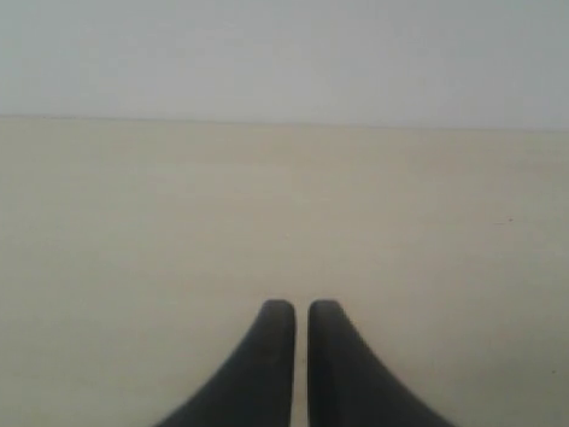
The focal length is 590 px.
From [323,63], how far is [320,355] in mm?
590

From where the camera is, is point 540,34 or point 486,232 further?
point 540,34

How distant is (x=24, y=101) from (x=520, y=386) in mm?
621

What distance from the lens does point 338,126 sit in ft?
2.278

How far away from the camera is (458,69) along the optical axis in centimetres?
63.9

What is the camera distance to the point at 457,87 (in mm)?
651

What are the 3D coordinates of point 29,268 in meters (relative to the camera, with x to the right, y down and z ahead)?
(-0.197, 0.042, 0.471)

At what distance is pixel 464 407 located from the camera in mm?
344

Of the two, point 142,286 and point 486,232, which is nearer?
point 142,286

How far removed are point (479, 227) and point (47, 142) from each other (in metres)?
0.467

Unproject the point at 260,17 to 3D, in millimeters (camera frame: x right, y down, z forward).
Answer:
(-25, -207, 626)

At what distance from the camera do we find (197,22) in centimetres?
63.6

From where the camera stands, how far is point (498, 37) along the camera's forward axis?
0.615m

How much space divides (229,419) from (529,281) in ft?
1.363

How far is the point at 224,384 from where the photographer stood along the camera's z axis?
0.082 metres

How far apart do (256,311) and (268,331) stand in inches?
12.69

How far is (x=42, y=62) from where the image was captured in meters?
0.683

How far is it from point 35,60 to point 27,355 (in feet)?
1.336

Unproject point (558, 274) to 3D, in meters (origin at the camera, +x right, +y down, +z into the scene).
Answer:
(0.208, 0.046, 0.446)

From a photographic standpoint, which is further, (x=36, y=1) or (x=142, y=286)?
(x=36, y=1)

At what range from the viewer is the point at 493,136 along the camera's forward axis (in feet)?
2.173

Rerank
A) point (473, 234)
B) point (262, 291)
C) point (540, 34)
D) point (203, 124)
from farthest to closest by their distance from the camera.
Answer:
point (203, 124), point (540, 34), point (473, 234), point (262, 291)

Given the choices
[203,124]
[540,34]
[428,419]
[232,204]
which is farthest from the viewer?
[203,124]
